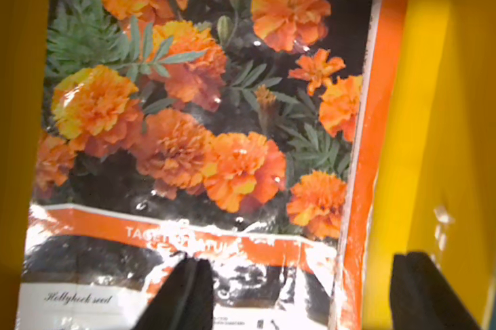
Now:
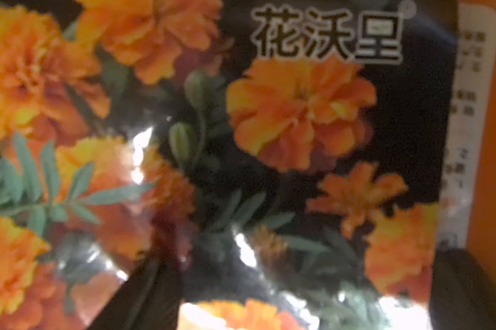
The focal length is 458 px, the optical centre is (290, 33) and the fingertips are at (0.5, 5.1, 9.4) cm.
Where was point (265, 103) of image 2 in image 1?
[272, 8]
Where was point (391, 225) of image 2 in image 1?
[335, 88]
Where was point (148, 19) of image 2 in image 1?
out of view
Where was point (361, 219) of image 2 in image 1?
[319, 84]
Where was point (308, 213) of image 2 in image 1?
[289, 78]
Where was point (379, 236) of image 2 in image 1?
[328, 95]
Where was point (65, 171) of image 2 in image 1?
[156, 41]
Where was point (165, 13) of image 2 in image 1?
out of view
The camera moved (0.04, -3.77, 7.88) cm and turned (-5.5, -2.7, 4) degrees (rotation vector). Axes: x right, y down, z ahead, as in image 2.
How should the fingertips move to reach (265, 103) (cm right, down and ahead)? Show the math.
Same point in image 1: (272, 8)
Lens distortion: small
With the camera's turn undone = (272, 8) rotated by (5.5, 2.7, -4) degrees = (290, -36)
Parallax in y = -36 − 103 = -139 px
Pixels from centre = -36 − 33 = -69 px
Depth = (focal length × move down − pixels from centre × move ahead) / parallax = (458 × (-3.77) − (-69) × 7.88) / (-139) = (-1726.66 − (-543.72)) / (-139) = -1182.94 / (-139) = 8.5 cm
Right of the camera = (x − centre x) × depth / focal length = (265 − 290) × 8.5 / 458 = -0.5 cm
Down from the camera = (y − centre y) × depth / focal length = (103 − 33) × 8.5 / 458 = 1.3 cm
From the fingertips = (right, down, depth) − fingertips = (-0.5, 1.3, 8.5) − (0.5, 5.1, 9.4) = (-1.0, -3.8, -0.9) cm
If I closed now, would that point be between the fingertips? no
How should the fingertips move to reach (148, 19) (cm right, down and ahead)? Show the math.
Same point in image 1: out of view, so can't triangulate
Depth ≈ 8.1 cm
Right of the camera = (x − centre x) × depth / focal length = (148 − 290) × 8.1 / 458 = -2.5 cm
Down from the camera = (y − centre y) × depth / focal length = (19 − 33) × 8.1 / 458 = -0.2 cm
From the fingertips = (right, down, depth) − fingertips = (-2.5, -0.2, 8.1) − (0.5, 5.1, 9.4) = (-3.0, -5.3, -1.3) cm
If I closed now, would that point be between the fingertips? no
